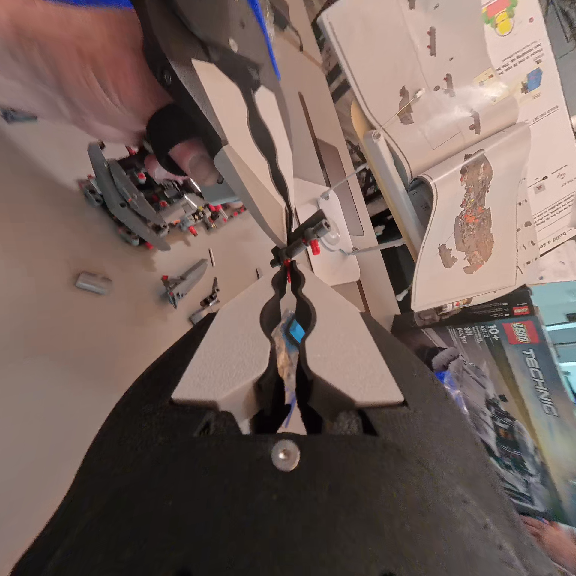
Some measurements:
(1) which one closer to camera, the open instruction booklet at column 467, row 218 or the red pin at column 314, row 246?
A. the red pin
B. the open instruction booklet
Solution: A.
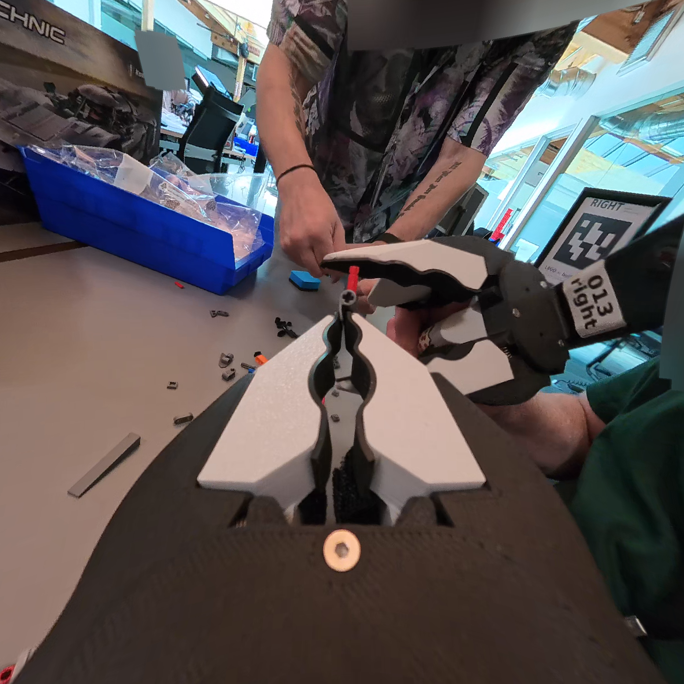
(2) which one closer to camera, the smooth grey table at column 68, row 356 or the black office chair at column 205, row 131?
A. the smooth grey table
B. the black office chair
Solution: A.
